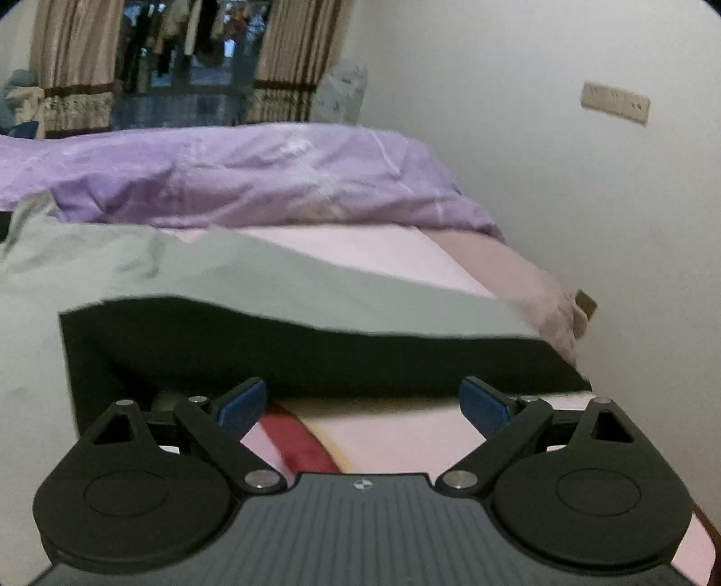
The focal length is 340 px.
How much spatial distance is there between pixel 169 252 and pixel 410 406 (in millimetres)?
281

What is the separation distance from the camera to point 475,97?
118.9 centimetres

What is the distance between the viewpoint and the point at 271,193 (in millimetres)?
429

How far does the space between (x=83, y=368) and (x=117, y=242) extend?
190 millimetres

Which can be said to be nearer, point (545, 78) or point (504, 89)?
point (545, 78)

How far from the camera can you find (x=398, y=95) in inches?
66.58

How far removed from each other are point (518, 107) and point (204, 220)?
1.178m

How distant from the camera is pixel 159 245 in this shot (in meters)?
0.310

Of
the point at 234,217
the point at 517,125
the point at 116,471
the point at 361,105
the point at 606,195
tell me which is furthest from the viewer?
the point at 361,105

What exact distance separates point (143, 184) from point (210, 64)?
9.947 ft

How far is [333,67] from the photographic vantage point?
80.51 inches

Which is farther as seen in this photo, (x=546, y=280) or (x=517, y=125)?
(x=517, y=125)

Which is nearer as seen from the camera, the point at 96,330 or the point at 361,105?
the point at 96,330

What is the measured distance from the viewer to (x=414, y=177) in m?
0.696

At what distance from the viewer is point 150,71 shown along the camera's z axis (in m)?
2.059

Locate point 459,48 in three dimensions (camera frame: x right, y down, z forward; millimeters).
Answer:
(447, -1184, 1193)

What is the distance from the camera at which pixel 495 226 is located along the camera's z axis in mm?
628

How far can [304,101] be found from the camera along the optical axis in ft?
7.005

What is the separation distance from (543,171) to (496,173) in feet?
0.751

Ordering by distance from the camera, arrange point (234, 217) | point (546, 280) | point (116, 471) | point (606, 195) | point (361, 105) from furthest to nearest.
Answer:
point (361, 105) > point (606, 195) > point (546, 280) > point (234, 217) > point (116, 471)

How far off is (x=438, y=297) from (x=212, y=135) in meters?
0.536

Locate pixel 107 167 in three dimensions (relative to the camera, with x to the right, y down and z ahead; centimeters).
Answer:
(-41.0, -21.6, 38.8)

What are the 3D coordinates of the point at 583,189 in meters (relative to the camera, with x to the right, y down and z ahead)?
(0.691, -0.356, 0.851)
